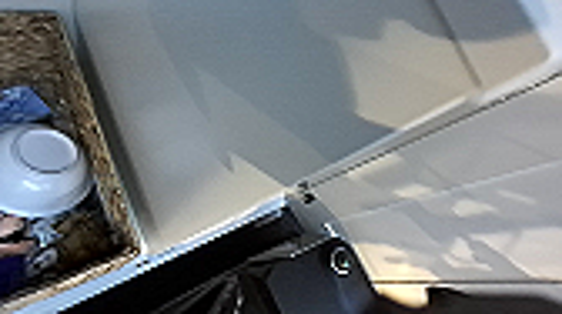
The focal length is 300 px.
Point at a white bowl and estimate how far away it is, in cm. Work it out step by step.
Position in the image: (45, 182)
Endpoints: (45, 128), (45, 215)
Apparent size = 215 − 128 = 87 px
Real size ≈ 15.1 cm
Distance from the camera = focal length × real size / apparent size = 300 × 15.1 / 87 = 52.1 cm
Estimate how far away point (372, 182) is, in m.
0.631
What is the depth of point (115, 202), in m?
0.509
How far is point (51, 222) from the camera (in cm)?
53.3
